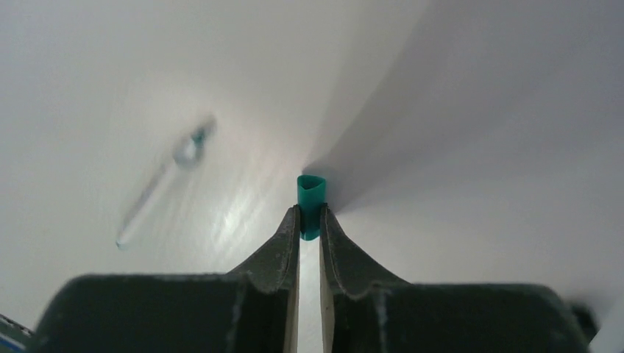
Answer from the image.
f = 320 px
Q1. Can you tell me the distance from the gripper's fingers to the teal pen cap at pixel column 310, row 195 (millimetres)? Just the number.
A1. 15

